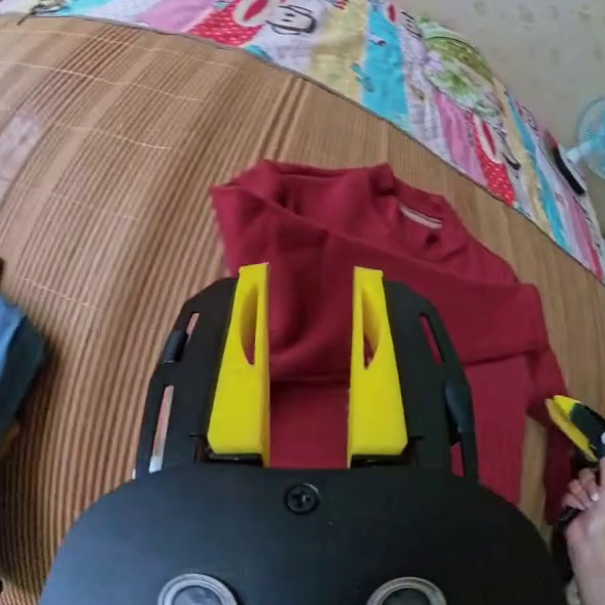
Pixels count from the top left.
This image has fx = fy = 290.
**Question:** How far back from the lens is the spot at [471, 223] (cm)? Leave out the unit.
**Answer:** 46.6

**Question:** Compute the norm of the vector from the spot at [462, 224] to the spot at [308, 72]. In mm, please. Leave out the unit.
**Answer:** 375

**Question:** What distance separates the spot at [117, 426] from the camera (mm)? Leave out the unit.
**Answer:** 214

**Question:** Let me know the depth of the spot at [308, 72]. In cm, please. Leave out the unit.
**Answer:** 39.8

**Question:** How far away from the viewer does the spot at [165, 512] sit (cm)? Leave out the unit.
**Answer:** 4.6

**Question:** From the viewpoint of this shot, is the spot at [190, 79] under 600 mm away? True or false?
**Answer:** True

